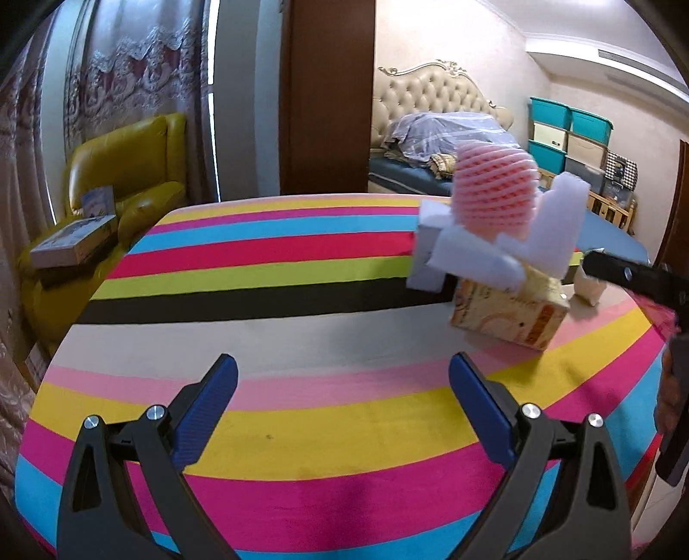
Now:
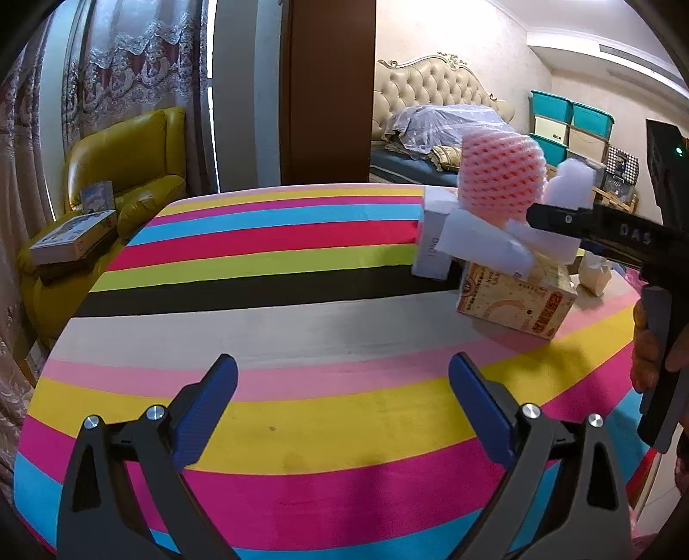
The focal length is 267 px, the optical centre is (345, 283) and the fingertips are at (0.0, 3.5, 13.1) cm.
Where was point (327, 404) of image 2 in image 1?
[322, 414]
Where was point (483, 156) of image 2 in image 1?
[475, 168]
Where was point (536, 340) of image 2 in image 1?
[528, 351]
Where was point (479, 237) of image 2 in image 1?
[471, 253]
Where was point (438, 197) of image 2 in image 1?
[432, 211]
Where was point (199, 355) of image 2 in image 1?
[195, 365]
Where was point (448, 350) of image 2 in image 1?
[440, 362]
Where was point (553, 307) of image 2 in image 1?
[546, 319]
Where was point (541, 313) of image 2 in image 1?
[533, 325]
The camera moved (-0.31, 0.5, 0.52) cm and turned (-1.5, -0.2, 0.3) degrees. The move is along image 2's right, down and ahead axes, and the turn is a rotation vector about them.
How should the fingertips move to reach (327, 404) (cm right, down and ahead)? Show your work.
Match in image 1: (322, 414)
Lens distortion: small
Without the rotation = (322, 414) rotated by (1.5, 0.2, -0.3) degrees = (324, 406)
Shift in x = 324 - 327 = -3 px, too small to triangulate
Depth ≈ 14.3 cm
Right of the camera ≈ -1.0 cm
Down from the camera ≈ 7.0 cm
From the fingertips = (right, down, depth) - fingertips = (-1.0, 7.0, 14.3) - (0.0, 3.5, 13.1) = (-1.0, 3.5, 1.2) cm
Would closing now pinch that exact spot? no
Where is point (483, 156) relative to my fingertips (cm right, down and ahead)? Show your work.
Match in image 1: (475, 168)
Lens distortion: too large to triangulate
Depth ≈ 16.6 cm
Right of the camera ≈ 10.5 cm
Down from the camera ≈ -9.6 cm
From the fingertips = (right, down, depth) - fingertips = (10.5, -9.6, 16.6) - (0.0, 3.5, 13.1) = (10.5, -13.1, 3.5) cm
Would closing now pinch that exact spot? no
